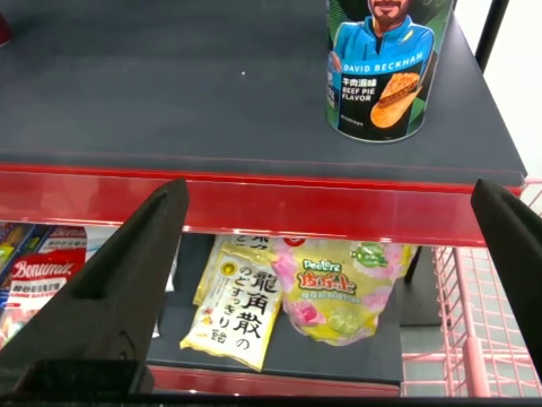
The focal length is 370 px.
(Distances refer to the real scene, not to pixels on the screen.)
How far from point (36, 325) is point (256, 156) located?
0.552 ft

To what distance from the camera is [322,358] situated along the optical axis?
0.551 metres

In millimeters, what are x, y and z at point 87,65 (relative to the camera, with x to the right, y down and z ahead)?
(-158, -120, 336)

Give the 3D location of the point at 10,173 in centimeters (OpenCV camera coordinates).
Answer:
(-16.5, -1.9, 25.1)

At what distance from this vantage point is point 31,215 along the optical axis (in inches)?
10.13

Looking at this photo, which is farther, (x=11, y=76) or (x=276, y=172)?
(x=11, y=76)

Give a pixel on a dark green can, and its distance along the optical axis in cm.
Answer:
(385, 68), 19.4 cm

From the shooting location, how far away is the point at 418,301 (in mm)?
1034

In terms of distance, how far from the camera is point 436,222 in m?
0.218

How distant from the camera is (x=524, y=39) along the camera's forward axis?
207.7 cm

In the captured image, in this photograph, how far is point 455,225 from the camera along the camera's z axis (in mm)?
217

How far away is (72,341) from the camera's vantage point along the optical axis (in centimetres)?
7.0

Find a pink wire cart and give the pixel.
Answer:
(473, 364)

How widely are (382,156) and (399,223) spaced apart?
42mm

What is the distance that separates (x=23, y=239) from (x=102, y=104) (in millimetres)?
562

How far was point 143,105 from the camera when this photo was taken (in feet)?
0.920

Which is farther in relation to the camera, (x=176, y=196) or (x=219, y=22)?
(x=219, y=22)

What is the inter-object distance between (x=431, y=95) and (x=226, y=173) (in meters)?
0.158

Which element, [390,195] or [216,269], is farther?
[216,269]
